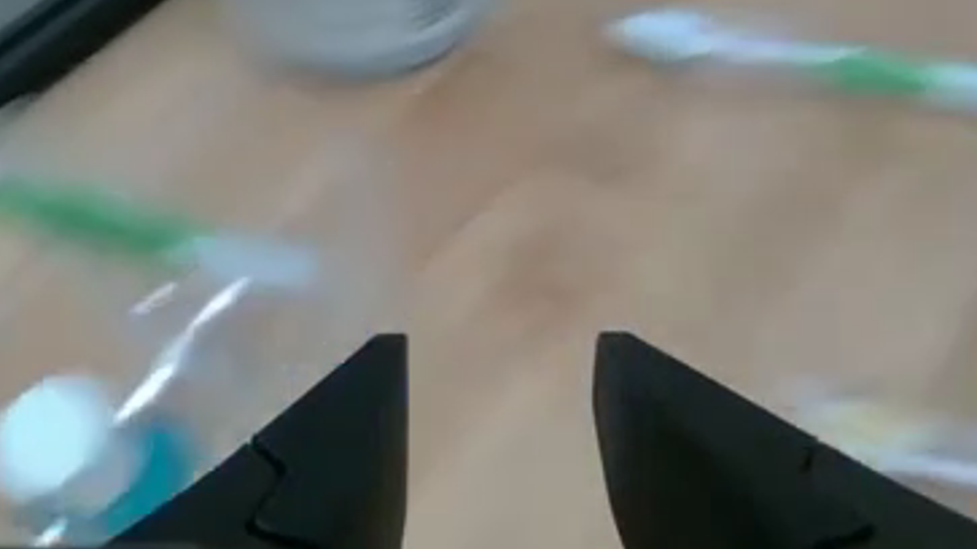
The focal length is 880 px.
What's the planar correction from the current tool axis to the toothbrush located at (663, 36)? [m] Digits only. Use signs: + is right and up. 0.079, 0.007
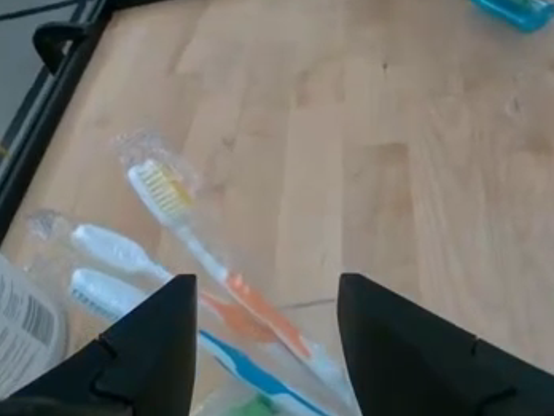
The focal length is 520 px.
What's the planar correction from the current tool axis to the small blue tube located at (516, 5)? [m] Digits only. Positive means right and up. 0.233, 0.063
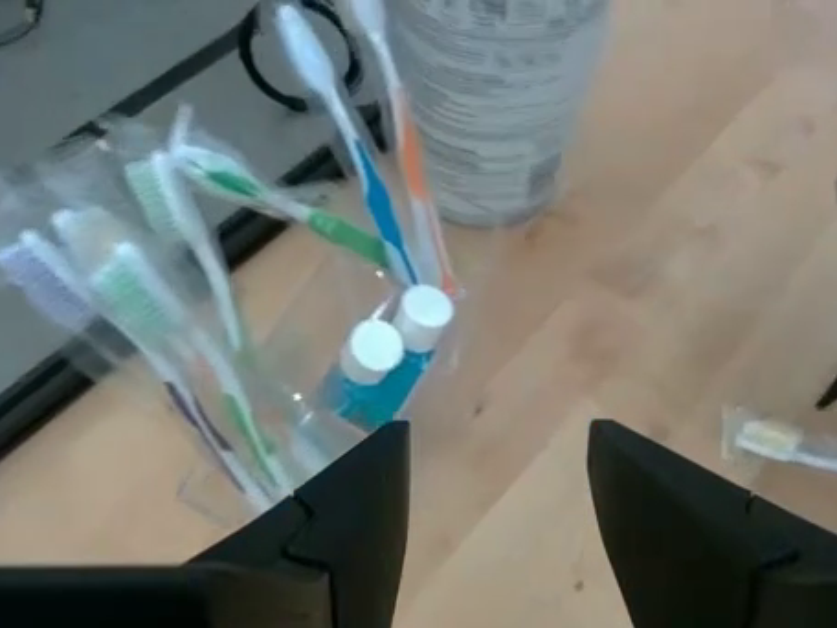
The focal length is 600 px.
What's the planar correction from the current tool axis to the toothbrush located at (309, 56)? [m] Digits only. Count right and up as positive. -0.061, 0.079
